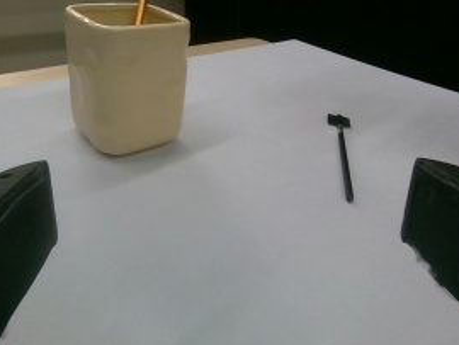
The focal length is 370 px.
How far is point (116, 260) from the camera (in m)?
0.221
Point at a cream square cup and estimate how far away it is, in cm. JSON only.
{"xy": [124, 58], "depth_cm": 26.5}
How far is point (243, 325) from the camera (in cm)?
19.2
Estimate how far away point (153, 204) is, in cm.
26.9
